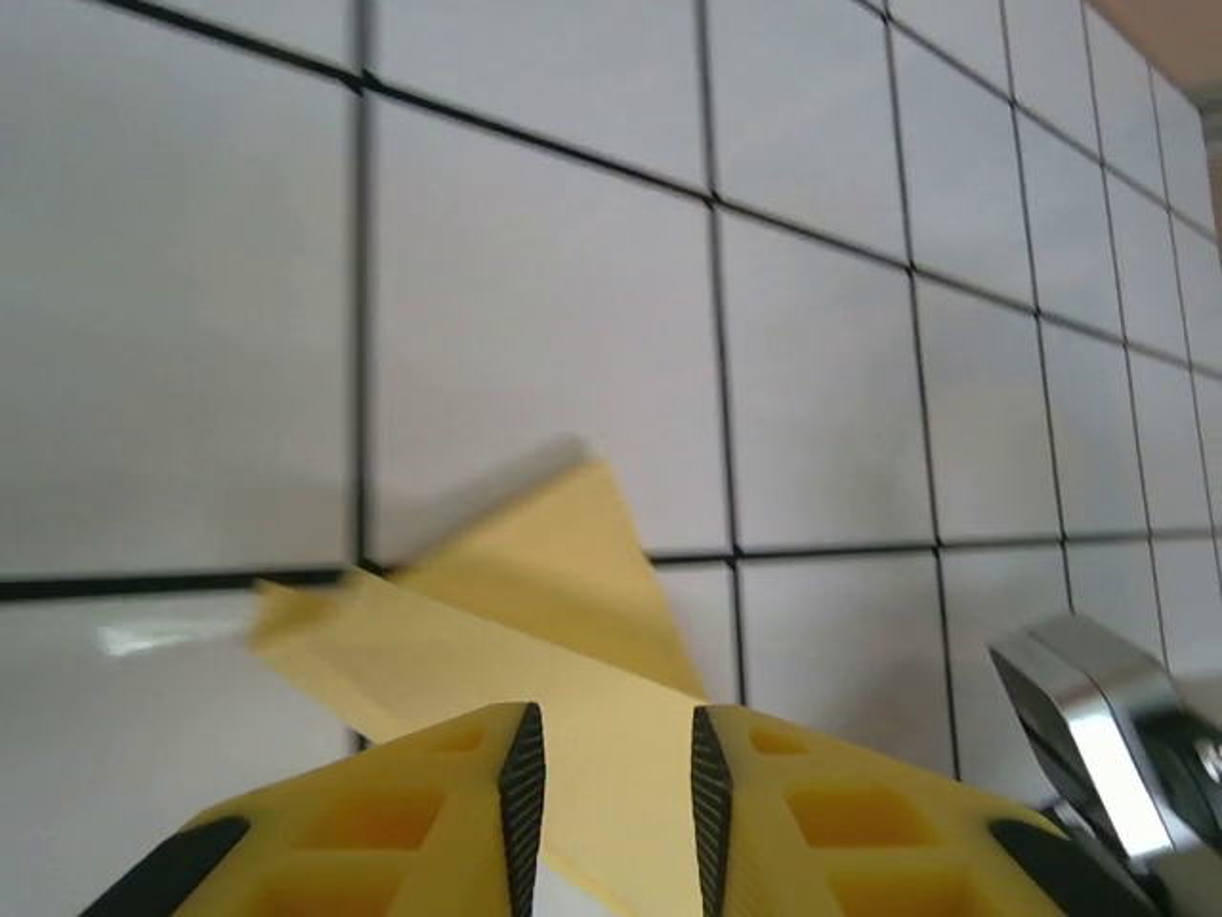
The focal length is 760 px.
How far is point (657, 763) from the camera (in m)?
0.176
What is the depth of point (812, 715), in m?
0.211
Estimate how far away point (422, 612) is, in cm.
14.7
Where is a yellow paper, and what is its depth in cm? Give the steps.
Location: (554, 593)
Opposite edges: (542, 639), (607, 466)
Span in pixels = sqrt((607 - 542)^2 + (639 - 466)^2) = 185 px
Actual span: about 4.2 cm
Depth = focal length * actual span / span in pixels = 760 * 4.2 / 185 = 17.3 cm
